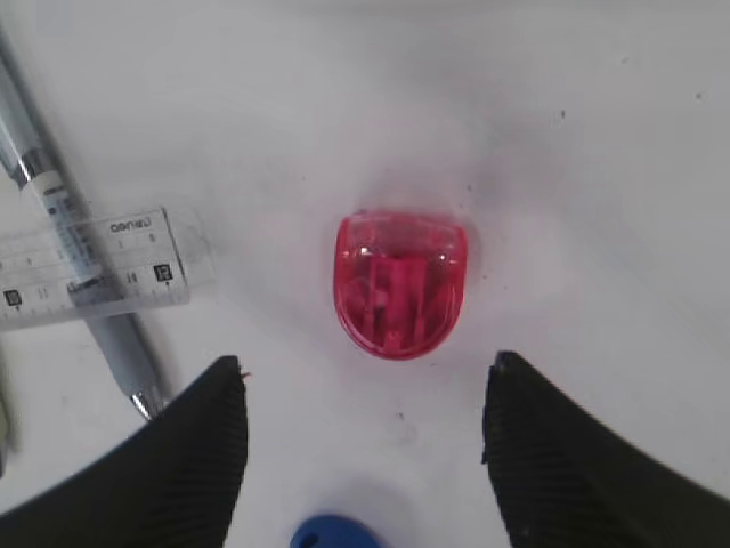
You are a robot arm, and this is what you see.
1. For alignment with the grey pen near (26, 159), what lateral step should the arm take? (in mm) Answer in JSON. Count right as positive.
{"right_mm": -96}
2. The grey pen near (26, 159): how far in front of the fingers, along the direction the hand points? (in mm) Answer in JSON.
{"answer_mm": 64}
3. Which direction along the image's vertical axis must the gripper shift to point at the grey pen near (26, 159)? Answer in JSON.
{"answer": "up"}
